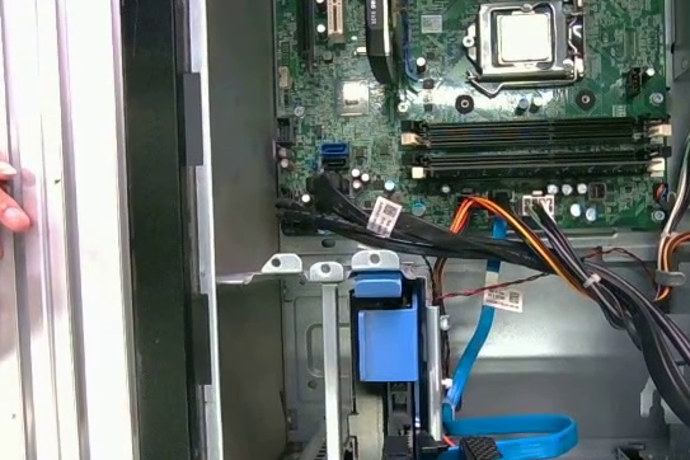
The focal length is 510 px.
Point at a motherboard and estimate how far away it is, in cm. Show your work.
Position in the image: (441, 78)
Edge pixels: (276, 92), (667, 92)
Size in the image = 667 - 276 = 391 px
Physical size ~ 24.7 cm
Depth = focal length * physical size / size in the image = 510 * 24.7 / 391 = 32.2 cm
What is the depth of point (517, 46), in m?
0.310
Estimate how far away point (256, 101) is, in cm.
28.5
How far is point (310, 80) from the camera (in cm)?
32.2
